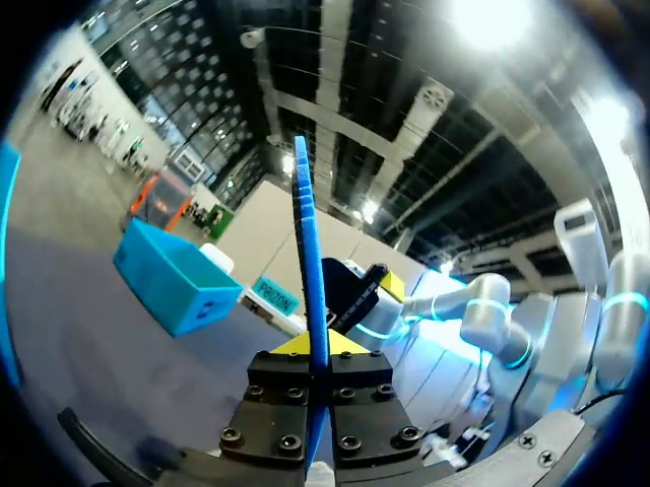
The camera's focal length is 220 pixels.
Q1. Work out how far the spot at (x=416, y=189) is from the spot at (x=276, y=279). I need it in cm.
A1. 480

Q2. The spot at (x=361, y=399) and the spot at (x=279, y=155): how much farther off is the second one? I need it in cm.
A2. 707

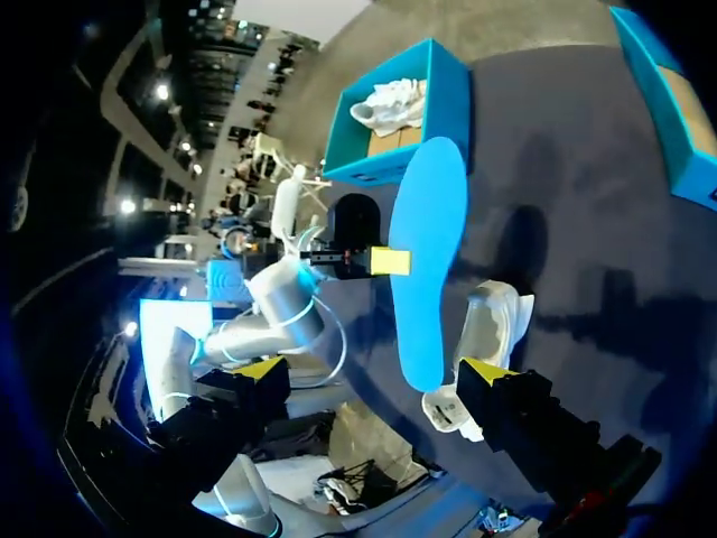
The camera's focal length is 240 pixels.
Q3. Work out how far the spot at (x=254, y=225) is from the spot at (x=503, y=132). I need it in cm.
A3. 336

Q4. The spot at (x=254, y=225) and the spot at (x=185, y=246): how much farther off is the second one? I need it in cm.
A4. 145

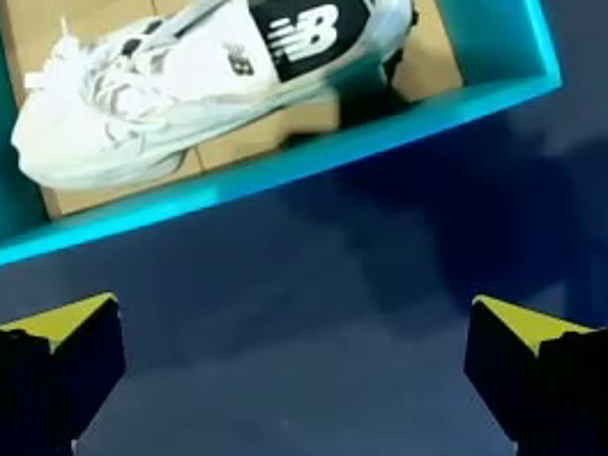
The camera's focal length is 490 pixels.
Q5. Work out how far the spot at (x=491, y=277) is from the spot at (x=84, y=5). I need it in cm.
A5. 40

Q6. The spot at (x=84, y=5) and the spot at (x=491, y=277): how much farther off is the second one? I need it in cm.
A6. 5

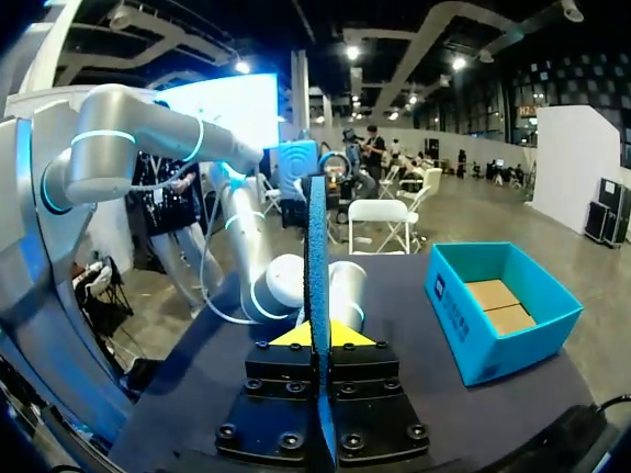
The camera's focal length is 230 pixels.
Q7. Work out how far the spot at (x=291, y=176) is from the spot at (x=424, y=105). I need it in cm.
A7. 547

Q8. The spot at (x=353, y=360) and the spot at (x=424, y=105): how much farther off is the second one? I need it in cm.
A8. 560

